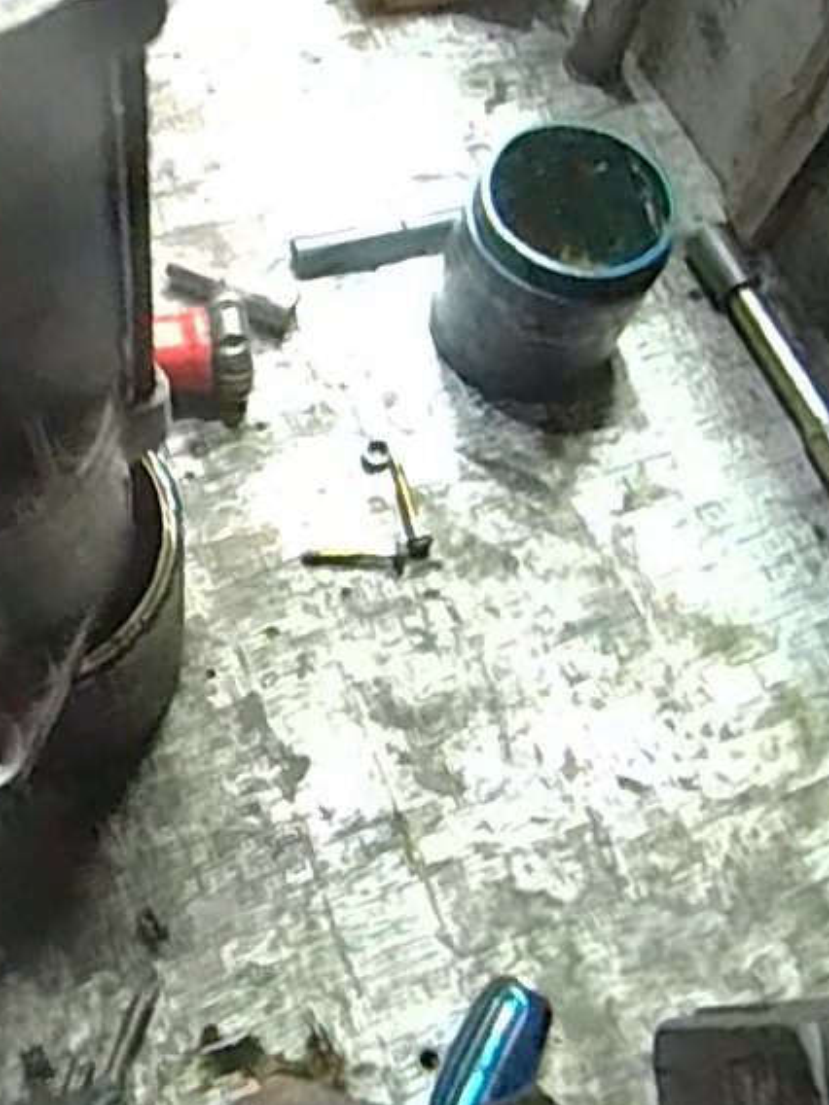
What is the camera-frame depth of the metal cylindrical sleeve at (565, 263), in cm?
52.7
